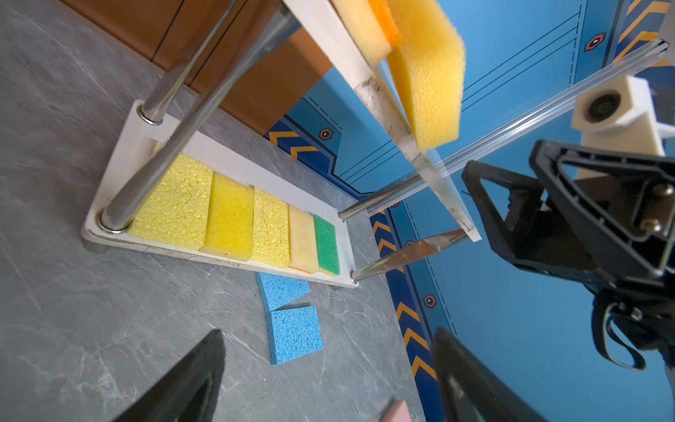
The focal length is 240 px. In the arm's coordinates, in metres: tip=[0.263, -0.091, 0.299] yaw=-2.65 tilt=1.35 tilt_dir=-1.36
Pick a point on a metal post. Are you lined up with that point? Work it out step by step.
Metal post: at (204, 106)
Going straight down, the gripper lands at: (93, 405)
Gap right in the picture ≈ -0.075 m, ignoring height (the point only appears right of the landing spot because of the viewpoint)
Gap up in the picture ≈ 0.118 m
Picture right, in the arm's axes = (cos(yaw), sin(yaw)) = (cos(-2.65), sin(-2.65)) = (-0.882, -0.472)
Picture up, in the arm's axes = (-sin(yaw), cos(yaw)) = (0.472, -0.882)
Move = gap right × picture right + gap up × picture up = -0.075 × (-0.882, -0.472) + 0.118 × (0.472, -0.882) = (0.122, -0.069) m
New position = tip + move = (0.263, -0.091) + (0.122, -0.069) = (0.385, -0.160) m
Distance to move = √(0.122² + (-0.069)²) = 0.140 m
Lined up (within 0.02 m)? 0.140 ≥ 0.02, so no
